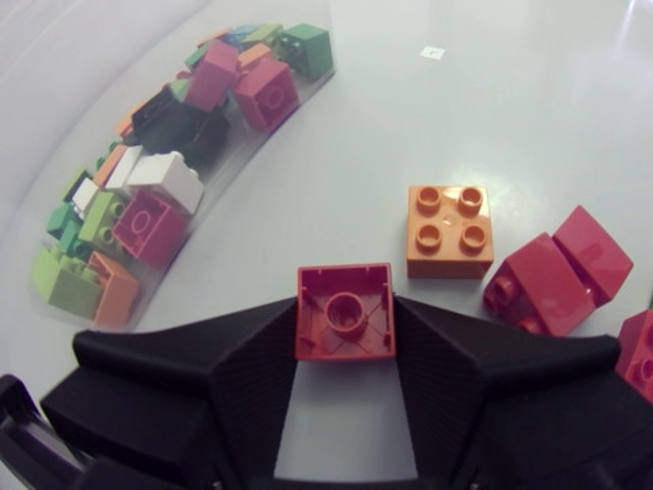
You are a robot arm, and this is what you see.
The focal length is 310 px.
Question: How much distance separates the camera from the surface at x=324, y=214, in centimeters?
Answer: approximately 14 cm

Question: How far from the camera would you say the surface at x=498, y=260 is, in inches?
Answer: approximately 4 in

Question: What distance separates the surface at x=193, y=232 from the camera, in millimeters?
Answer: approximately 159 mm

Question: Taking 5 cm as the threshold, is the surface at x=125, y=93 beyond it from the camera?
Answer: yes

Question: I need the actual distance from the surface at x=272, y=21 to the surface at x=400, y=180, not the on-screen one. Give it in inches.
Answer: approximately 4 in

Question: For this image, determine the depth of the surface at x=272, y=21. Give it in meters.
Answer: approximately 0.12 m

